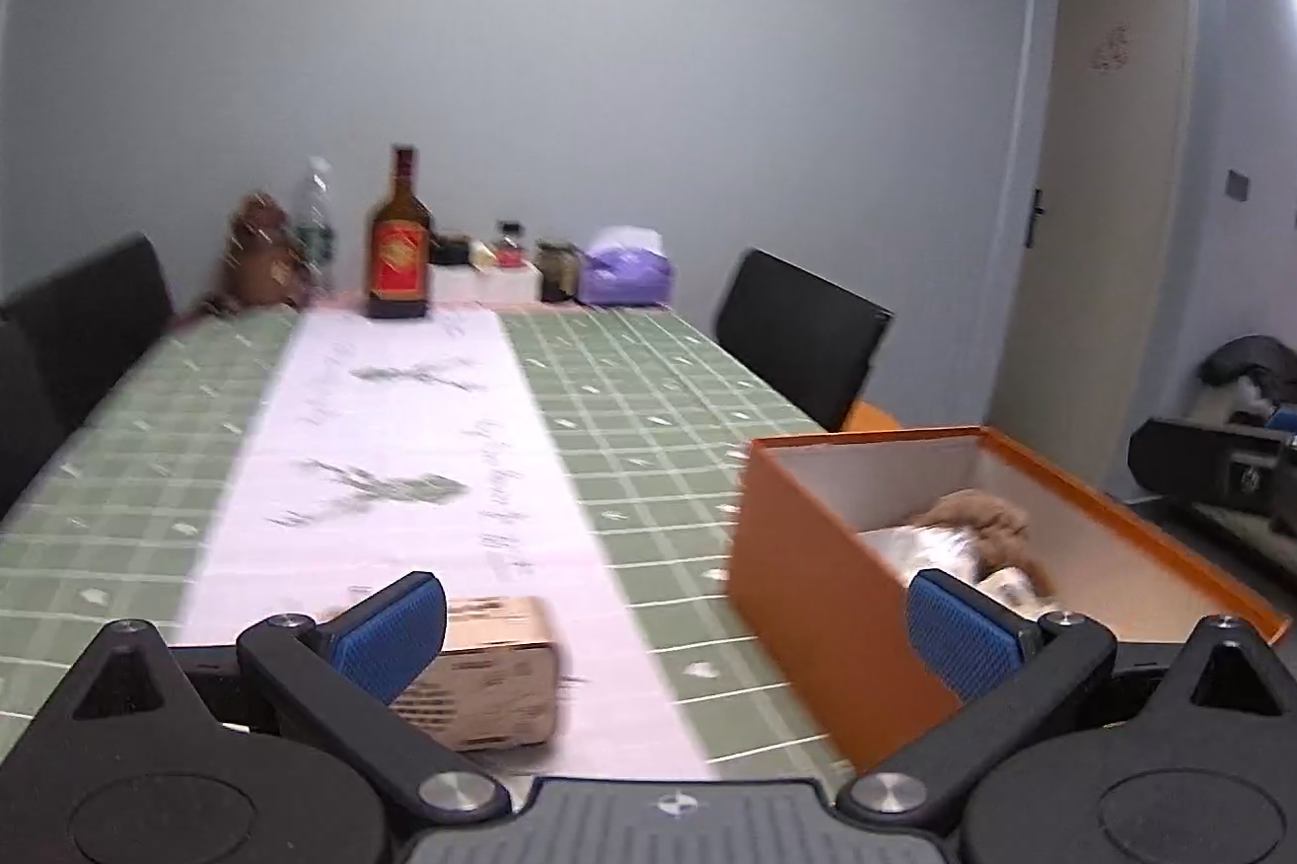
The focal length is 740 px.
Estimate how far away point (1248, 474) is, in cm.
12.4
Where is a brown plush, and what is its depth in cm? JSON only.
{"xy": [978, 514], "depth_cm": 43.7}
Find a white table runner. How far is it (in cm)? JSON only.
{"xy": [396, 474], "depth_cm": 59.2}
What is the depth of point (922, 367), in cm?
160.7
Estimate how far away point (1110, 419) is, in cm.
235.5
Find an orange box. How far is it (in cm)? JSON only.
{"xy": [811, 583], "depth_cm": 38.9}
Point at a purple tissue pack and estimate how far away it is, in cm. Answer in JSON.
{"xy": [626, 264], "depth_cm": 119.8}
